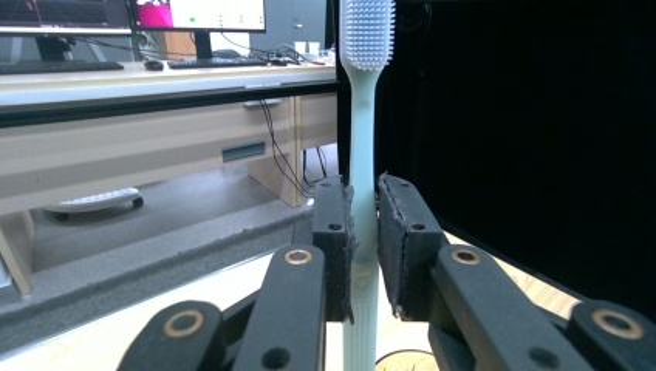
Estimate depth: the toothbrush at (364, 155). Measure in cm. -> 9.7 cm
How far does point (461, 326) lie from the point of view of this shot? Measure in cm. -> 6.1 cm
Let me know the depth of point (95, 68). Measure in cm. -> 131.9 cm
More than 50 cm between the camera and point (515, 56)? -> Yes
